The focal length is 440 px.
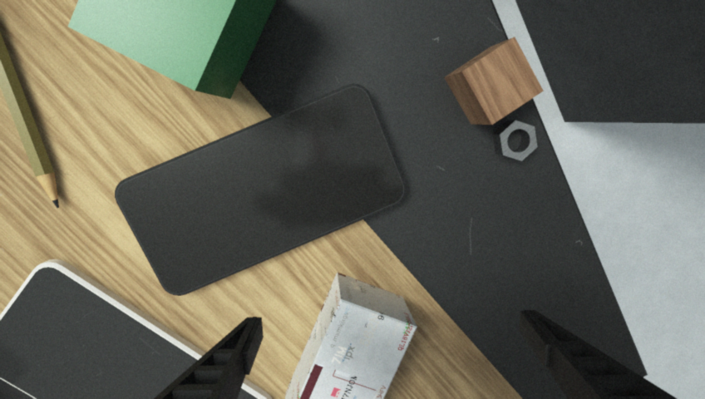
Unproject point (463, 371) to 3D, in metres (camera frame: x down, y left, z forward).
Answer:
(0.104, -0.067, 0.266)

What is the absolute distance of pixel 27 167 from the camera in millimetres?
225

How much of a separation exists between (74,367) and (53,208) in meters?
0.087

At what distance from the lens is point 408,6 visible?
227 mm

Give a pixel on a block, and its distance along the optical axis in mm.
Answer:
[179, 36], 157 mm

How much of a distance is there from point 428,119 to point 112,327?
0.203 meters

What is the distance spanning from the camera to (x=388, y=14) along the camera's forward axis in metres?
0.227

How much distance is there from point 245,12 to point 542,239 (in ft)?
0.654

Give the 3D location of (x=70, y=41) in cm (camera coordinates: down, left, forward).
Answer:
(-7.7, 13.9, 21.6)

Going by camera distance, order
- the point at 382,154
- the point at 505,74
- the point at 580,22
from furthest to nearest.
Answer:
the point at 580,22 > the point at 382,154 > the point at 505,74

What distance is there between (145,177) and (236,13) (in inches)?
4.03

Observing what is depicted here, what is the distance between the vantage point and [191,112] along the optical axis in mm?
227

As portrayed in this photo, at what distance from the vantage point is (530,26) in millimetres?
882

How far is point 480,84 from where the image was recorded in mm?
208

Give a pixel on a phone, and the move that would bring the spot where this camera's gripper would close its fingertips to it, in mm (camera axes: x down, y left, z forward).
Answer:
[263,190], offset (-46, 59, 80)

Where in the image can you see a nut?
(525, 145)

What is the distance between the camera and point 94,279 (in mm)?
238

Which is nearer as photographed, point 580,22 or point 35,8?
point 35,8

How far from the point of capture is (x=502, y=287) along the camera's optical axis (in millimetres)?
260

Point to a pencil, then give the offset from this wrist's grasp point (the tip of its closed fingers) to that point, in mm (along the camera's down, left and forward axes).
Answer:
(26,125), offset (-78, 171, 65)

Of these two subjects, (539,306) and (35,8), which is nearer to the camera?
(35,8)

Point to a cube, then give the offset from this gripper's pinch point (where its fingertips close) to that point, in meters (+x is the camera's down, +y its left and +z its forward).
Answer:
(494, 83), offset (-0.097, -0.054, 0.060)

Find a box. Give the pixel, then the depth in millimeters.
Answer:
[353, 343], 214 millimeters
